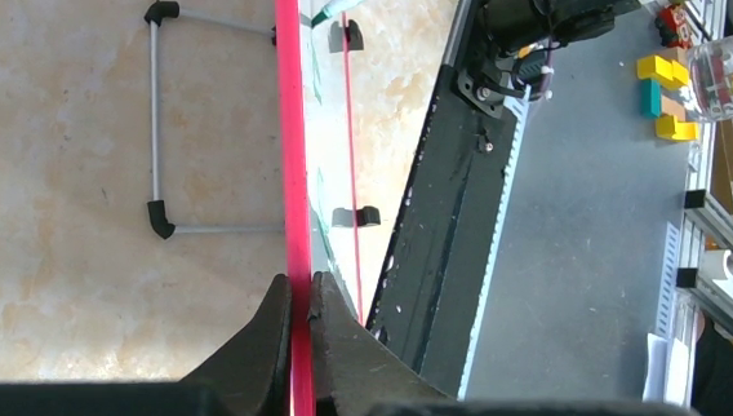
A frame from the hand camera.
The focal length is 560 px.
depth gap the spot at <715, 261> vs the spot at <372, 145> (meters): 0.420
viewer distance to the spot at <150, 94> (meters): 0.353
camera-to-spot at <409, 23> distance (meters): 0.530
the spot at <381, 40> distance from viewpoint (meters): 0.503
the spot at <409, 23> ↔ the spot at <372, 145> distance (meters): 0.132
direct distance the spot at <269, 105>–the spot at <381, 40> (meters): 0.144
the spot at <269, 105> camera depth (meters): 0.413
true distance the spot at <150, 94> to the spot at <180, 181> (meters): 0.060
